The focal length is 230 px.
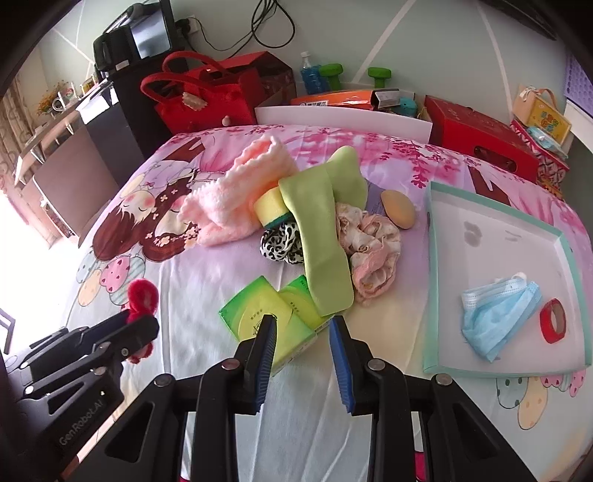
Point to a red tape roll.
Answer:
[552, 321]

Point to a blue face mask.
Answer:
[497,315]

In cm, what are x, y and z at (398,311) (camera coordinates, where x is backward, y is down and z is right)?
(-19.2, 4.6, 9.1)

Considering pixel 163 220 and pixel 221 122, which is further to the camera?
pixel 221 122

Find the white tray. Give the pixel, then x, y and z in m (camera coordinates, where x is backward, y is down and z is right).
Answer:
[492, 237], at (-0.223, -0.032, 0.257)

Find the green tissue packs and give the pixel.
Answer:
(272, 311)

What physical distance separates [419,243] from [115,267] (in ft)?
1.32

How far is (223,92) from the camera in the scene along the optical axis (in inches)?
15.40

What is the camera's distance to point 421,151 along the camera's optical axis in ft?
1.13

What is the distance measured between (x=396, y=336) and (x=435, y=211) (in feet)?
0.58

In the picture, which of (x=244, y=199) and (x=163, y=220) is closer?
(x=244, y=199)

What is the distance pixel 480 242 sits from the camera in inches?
8.71

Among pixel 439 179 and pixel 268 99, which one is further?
pixel 268 99

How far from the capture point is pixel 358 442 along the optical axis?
0.435ft

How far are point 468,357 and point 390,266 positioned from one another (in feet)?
0.39

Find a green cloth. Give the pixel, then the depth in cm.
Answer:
[322, 230], 17.8 cm

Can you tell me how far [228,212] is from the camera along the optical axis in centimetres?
20.7

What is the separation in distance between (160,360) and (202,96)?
0.55 m

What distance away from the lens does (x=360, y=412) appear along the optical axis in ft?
0.20

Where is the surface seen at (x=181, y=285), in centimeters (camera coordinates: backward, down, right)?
(-22.9, 2.6, -13.2)

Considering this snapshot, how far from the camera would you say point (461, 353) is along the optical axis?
0.16 m

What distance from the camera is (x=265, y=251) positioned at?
0.20m
